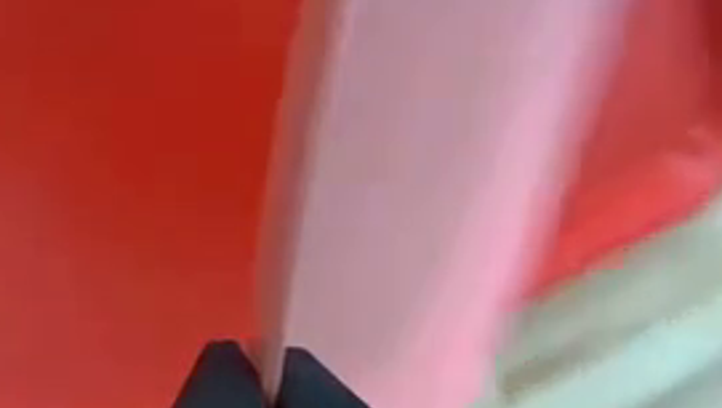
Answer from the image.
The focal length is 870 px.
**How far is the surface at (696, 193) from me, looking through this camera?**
441 mm

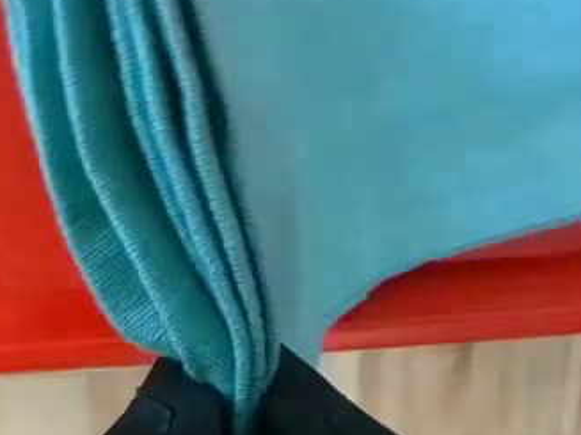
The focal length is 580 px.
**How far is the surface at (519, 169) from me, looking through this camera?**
210 mm

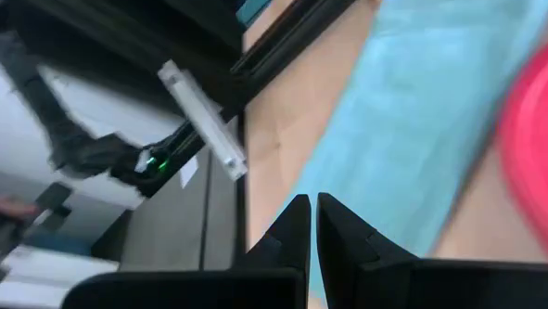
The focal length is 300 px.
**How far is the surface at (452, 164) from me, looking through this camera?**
144 mm

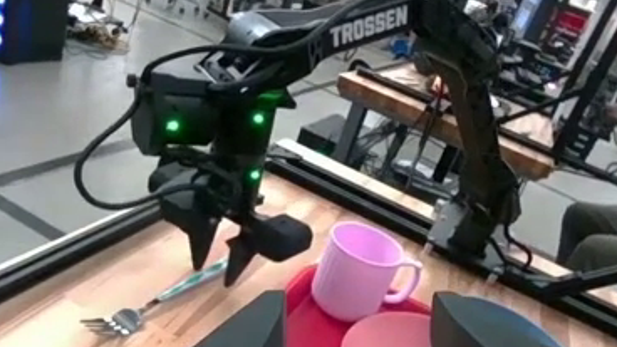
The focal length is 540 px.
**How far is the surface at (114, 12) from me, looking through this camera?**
4807 mm

